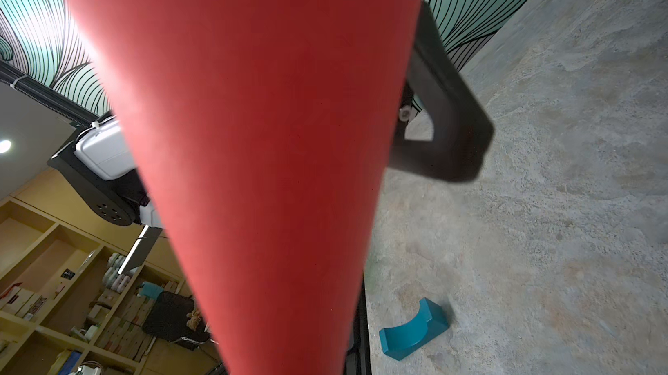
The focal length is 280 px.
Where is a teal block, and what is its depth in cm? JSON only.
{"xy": [406, 338], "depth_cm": 31.5}
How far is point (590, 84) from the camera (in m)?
0.286
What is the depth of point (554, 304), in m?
0.224
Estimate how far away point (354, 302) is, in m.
0.064
